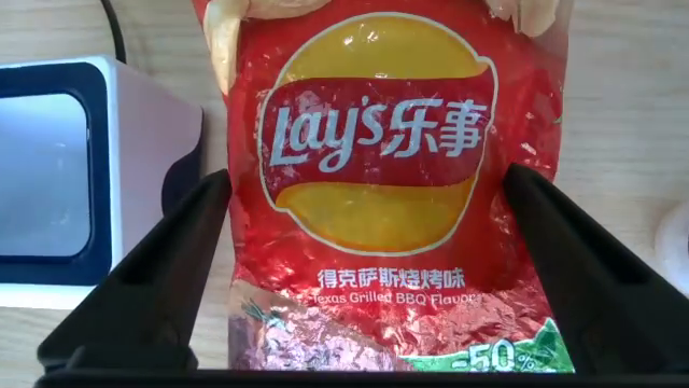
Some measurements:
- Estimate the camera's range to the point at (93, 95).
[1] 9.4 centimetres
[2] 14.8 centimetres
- 2
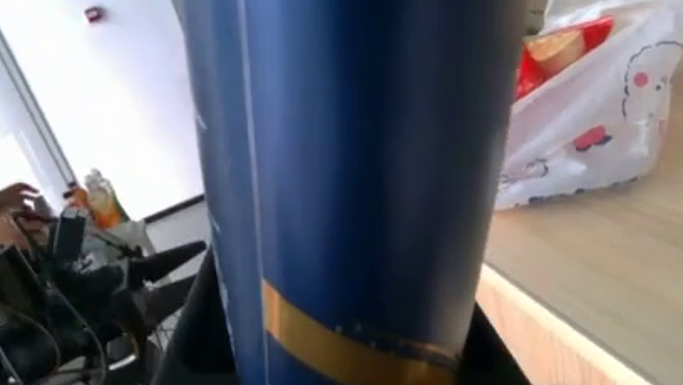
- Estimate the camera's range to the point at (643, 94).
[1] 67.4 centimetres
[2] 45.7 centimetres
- 2
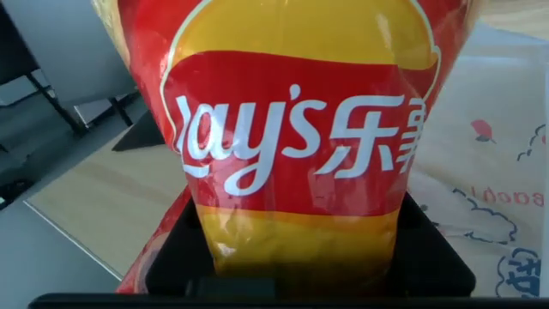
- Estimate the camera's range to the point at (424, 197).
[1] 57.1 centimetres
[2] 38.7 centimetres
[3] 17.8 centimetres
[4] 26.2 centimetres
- 4
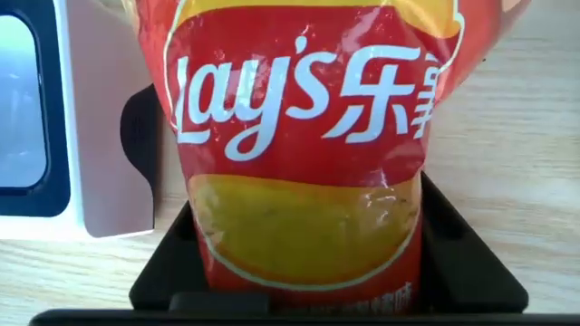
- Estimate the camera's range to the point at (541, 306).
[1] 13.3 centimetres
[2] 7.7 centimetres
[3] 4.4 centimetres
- 1
